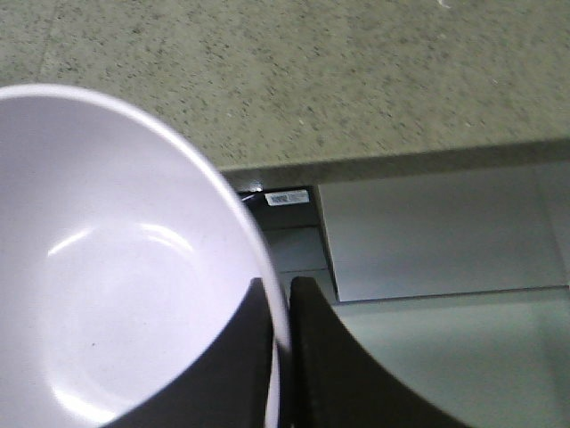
1. Pixel (x=288, y=345) or pixel (x=129, y=273): which one is farther away from the camera? Answer in a sentence.
Pixel (x=129, y=273) is the more distant one.
2. Which one is more distant from the lens: pixel (x=64, y=325) or pixel (x=565, y=315)? Answer in a sentence.
Pixel (x=565, y=315) lies farther out.
3. Under 60 centimeters from the camera, pixel (x=345, y=18)?
Yes.
4. Which would the camera see as farther away: pixel (x=513, y=67) or pixel (x=154, y=284)? Answer in a sentence.
Pixel (x=513, y=67) is the farther one.
